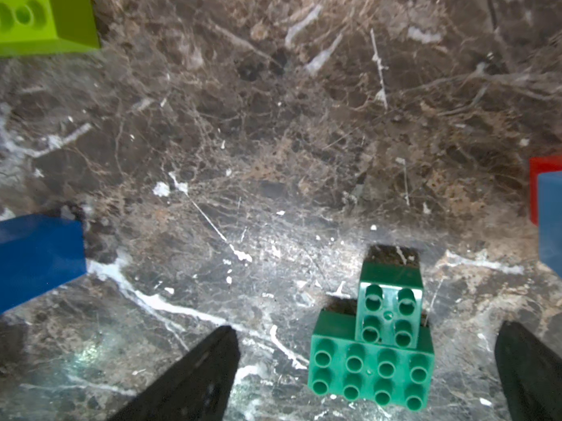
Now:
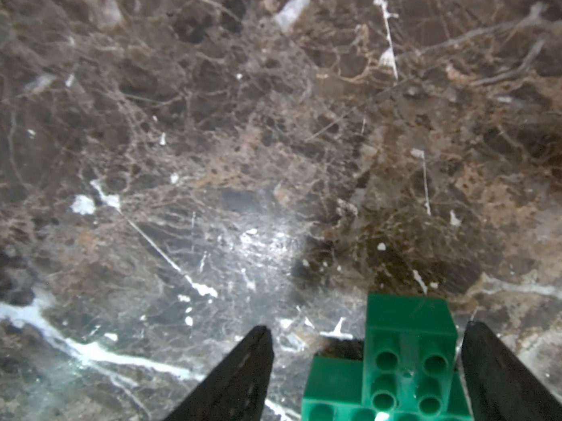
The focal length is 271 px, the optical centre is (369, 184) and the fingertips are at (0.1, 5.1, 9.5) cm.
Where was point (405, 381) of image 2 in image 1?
[386, 323]
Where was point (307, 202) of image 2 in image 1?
[321, 192]
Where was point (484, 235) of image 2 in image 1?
[447, 221]
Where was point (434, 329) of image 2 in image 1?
[409, 285]
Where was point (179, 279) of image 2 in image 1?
[225, 247]
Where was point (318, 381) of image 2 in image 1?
[323, 326]
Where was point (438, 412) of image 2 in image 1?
[409, 346]
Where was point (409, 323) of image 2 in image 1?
[390, 280]
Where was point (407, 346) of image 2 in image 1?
[388, 295]
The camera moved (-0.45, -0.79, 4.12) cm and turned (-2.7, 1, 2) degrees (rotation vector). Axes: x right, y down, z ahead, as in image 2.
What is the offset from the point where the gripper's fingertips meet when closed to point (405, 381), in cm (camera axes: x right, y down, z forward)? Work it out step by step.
Same point in image 1: (386, 323)
Lens distortion: small
Without the rotation = (386, 323) rotated by (2.7, -1, -2) degrees = (385, 307)
Disparity in y = 307 - 381 = -74 px
Pixels from centre = 307 - 184 = 123 px
Depth = (focal length * move down - pixels from centre * move ahead) / disparity = (271 * (-0.79) - 123 * 4.12) / (-74) = (-214.09 - 506.76) / (-74) = -720.85 / (-74) = 9.7 cm
Right of the camera ~ 1.3 cm
Down from the camera ~ 6.6 cm
Offset = (right, down, depth) - fingertips = (1.3, 6.6, 9.7) - (0.1, 5.1, 9.5) = (1.2, 1.5, 0.2) cm
Between the fingers? maybe
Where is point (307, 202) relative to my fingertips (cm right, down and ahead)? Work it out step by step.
Same point in image 1: (321, 192)
Lens distortion: small
Without the rotation = (321, 192) rotated by (2.7, -1, -2) degrees = (316, 181)
Disparity in y = 181 - 202 = -21 px
Pixels from centre = 181 - 184 = -3 px
Depth = (focal length * move down - pixels from centre * move ahead) / disparity = (271 * (-0.79) - (-3) * 4.12) / (-21) = (-214.09 - (-12.36)) / (-21) = -201.73 / (-21) = 9.6 cm
Right of the camera = (x - centre x) * depth / focal length = (307 - 369) * 9.6 / 271 = -2.2 cm
Down from the camera = (y - centre y) * depth / focal length = (202 - 184) * 9.6 / 271 = 0.6 cm
Offset = (right, down, depth) - fingertips = (-2.2, 0.6, 9.6) - (0.1, 5.1, 9.5) = (-2.3, -4.5, 0.1) cm
Between the fingers? no
